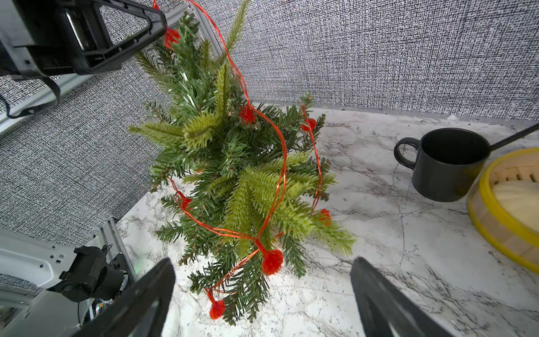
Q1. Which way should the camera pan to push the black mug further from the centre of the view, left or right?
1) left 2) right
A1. 1

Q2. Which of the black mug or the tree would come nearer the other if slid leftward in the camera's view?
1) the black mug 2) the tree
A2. 1

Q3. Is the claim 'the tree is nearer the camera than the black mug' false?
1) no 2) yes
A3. 1

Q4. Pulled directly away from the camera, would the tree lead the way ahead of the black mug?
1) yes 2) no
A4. 2

